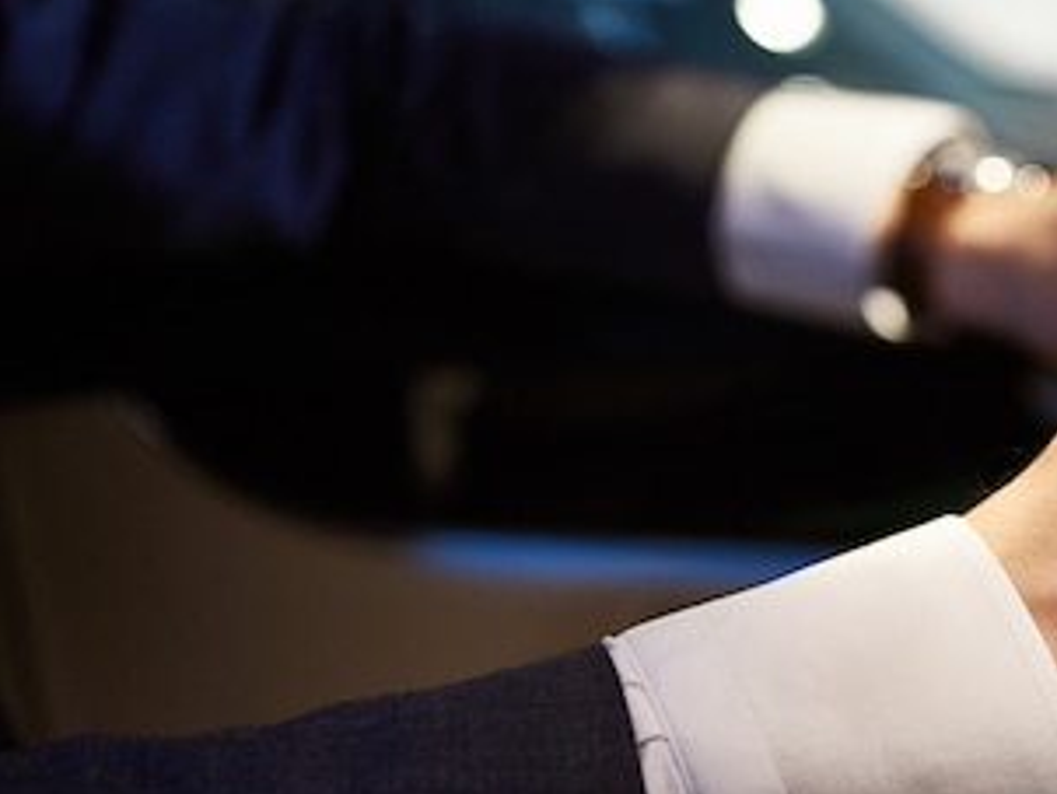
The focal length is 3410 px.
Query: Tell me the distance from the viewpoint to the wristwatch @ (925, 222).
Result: roughly 1071mm
